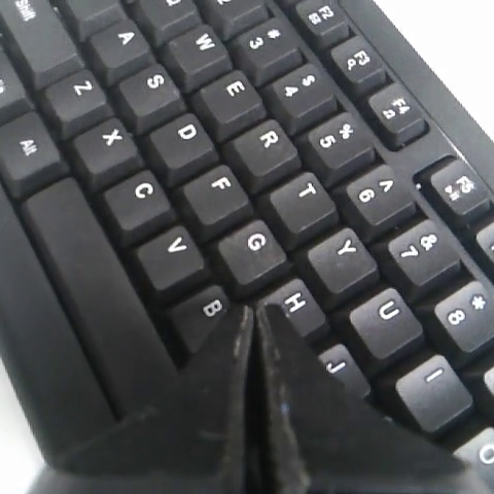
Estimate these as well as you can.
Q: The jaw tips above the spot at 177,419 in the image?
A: Yes.
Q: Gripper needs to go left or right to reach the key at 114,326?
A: Left, I think.
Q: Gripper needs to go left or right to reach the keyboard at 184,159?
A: Left, I think.
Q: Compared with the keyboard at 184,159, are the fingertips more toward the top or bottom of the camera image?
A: The fingertips are closer to the bottom edge than the keyboard at 184,159.
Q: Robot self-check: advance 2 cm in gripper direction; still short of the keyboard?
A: yes
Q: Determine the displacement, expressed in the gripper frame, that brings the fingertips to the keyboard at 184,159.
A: Move 1.9 cm left, 4.2 cm up and 3.9 cm forward.
